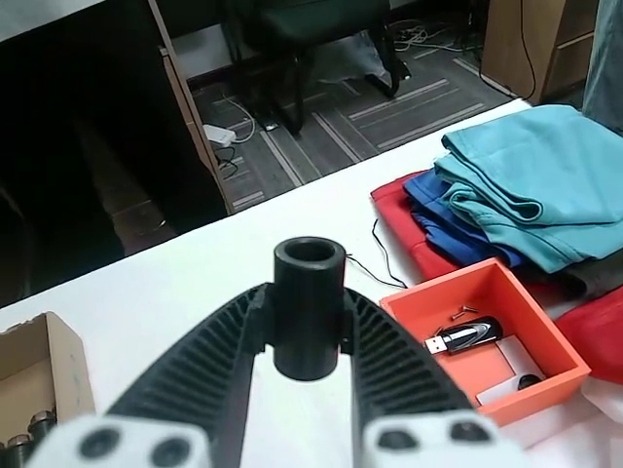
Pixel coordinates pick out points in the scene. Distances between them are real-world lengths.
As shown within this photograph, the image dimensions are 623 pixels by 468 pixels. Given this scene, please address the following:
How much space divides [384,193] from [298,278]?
0.363 meters

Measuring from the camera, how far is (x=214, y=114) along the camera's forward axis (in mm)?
2098

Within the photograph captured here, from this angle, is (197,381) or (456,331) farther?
(456,331)

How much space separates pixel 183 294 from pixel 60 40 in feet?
1.853

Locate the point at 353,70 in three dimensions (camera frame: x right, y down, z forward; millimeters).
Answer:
(166, -811, 2183)

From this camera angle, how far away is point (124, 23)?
79.2 cm

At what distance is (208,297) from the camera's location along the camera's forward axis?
42.2 cm

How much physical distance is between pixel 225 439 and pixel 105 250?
1.137 m

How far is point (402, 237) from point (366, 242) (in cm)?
3.9

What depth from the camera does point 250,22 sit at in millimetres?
1856

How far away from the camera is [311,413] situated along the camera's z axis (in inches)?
13.19

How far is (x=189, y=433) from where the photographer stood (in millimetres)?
74

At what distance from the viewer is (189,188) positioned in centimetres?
106.1

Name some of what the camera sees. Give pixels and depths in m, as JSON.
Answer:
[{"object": "black sleeve", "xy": [309, 292], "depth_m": 0.121}]

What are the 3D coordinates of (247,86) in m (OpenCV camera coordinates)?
(-0.356, -0.722, 2.150)

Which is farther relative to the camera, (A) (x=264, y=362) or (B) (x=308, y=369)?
(A) (x=264, y=362)

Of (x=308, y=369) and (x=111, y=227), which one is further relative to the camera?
(x=111, y=227)

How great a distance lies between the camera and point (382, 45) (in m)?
2.195
